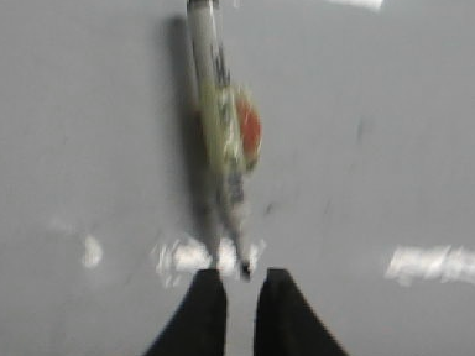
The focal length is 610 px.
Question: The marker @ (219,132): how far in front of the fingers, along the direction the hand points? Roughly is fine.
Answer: Around 6 inches forward.

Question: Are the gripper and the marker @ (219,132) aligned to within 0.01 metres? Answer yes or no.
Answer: no

